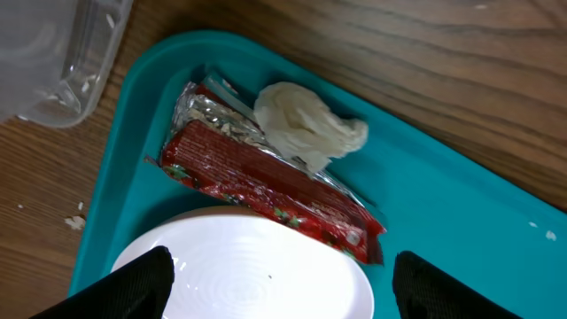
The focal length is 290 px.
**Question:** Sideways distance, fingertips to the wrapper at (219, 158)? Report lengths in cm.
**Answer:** It comes to 3.0 cm left.

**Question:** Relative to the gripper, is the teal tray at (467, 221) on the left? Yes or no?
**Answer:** no

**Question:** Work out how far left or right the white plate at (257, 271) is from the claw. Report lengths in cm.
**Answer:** Just about 1.9 cm left.

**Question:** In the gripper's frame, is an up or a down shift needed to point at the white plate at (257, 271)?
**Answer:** You'd move down.

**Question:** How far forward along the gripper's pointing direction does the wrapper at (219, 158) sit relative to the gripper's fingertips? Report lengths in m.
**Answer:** The wrapper at (219, 158) is 0.053 m ahead.

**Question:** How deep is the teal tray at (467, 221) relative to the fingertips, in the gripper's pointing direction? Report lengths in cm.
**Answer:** 8.2 cm in the pointing direction.

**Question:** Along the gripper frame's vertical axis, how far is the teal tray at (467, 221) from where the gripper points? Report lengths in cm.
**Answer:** Shift 4.7 cm down.

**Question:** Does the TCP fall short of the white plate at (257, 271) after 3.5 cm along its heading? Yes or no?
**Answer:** yes

